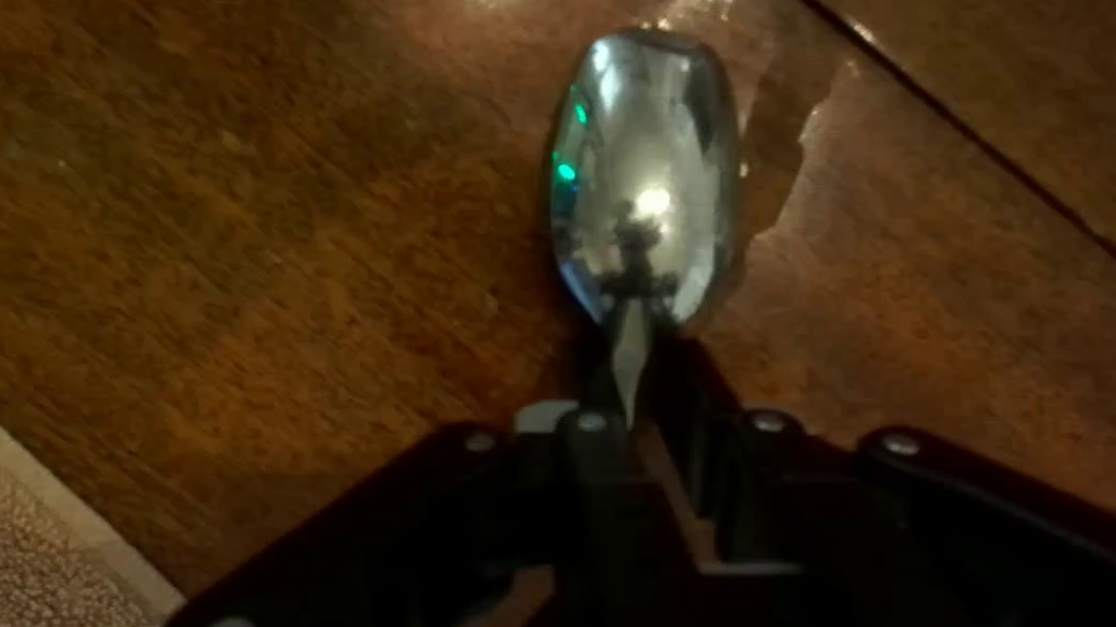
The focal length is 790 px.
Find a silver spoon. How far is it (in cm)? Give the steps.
Position in the image: (645, 141)
Edges: (641, 30), (648, 354)
Apparent span = √((648 − 641)² + (354 − 30)²) = 324 px
Actual span ≈ 6.4 cm
Distance = focal length × actual span / apparent span = 790 × 6.4 / 324 = 15.6 cm
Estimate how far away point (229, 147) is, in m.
0.17
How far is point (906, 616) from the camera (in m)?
0.08
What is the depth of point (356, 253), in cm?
16.8
